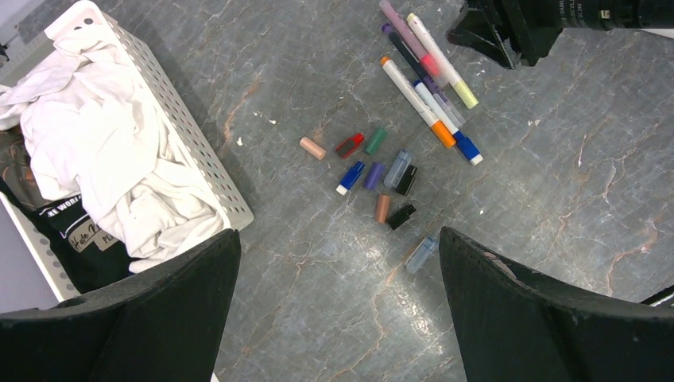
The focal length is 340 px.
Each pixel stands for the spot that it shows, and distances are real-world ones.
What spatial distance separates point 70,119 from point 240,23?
0.212 m

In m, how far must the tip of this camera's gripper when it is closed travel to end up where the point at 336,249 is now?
0.249

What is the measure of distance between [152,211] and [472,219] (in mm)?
330

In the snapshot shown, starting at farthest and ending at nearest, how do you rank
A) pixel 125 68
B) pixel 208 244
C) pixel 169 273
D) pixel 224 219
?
pixel 125 68 > pixel 224 219 > pixel 208 244 > pixel 169 273

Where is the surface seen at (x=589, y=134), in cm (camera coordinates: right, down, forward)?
(25.6, -6.0, 35.3)

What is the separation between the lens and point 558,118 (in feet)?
1.172

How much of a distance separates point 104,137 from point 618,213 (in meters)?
0.521

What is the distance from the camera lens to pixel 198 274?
0.343 ft

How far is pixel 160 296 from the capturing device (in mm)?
83

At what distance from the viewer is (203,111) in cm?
42.0

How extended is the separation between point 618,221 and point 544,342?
1.206 feet

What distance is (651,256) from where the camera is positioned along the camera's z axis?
0.343 metres

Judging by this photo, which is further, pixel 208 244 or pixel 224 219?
pixel 224 219

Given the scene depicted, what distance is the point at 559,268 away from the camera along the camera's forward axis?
14.03 inches

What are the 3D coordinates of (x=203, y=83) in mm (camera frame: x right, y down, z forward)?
(-170, -134, 420)

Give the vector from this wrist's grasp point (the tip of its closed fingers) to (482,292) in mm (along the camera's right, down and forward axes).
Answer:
(44, 11, -48)

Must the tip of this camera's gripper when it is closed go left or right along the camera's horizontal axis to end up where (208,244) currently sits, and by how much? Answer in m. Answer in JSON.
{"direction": "left", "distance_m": 0.044}

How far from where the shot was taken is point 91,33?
368 millimetres

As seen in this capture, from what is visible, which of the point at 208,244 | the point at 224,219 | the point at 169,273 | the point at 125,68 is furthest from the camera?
the point at 125,68

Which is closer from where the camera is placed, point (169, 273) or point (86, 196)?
point (169, 273)

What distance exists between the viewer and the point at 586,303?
0.068m

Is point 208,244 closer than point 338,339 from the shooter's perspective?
Yes

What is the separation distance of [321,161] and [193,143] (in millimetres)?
141

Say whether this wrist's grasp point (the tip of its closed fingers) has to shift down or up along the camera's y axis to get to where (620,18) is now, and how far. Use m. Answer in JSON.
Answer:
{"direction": "up", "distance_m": 0.115}

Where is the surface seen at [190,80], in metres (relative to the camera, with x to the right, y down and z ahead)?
(-0.188, -0.138, 0.423)

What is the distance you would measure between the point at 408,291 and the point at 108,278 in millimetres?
332

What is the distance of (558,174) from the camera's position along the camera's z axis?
357 mm
